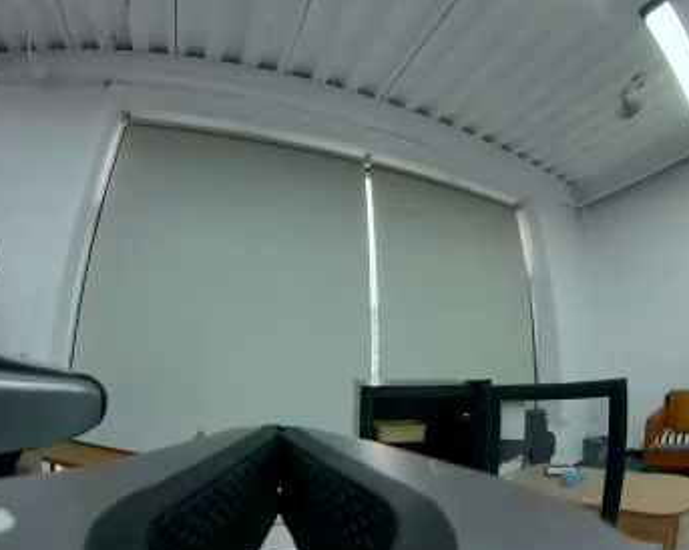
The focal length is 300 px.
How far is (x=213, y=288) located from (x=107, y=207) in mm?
811

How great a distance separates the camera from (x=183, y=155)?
1.664 m

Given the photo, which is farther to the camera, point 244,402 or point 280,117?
point 280,117

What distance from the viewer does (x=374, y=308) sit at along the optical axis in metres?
1.976

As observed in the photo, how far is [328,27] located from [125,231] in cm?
168.0

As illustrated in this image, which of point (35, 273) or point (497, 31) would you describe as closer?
point (35, 273)

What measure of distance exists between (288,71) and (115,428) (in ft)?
7.881

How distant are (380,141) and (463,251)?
3.555ft

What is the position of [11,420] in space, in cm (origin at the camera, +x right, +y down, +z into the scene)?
(-11.3, 5.2, 5.9)

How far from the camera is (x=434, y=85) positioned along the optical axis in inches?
76.99

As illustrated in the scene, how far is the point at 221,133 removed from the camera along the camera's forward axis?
1.807 metres

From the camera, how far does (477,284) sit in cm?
244.3

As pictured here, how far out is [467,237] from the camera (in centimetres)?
252.0

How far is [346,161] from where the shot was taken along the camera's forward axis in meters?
2.177

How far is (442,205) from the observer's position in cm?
248.9

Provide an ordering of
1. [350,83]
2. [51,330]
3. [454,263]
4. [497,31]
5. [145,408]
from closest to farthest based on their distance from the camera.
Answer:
[51,330], [145,408], [497,31], [350,83], [454,263]

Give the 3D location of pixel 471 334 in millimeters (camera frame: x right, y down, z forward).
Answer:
(977, 445, 2293)
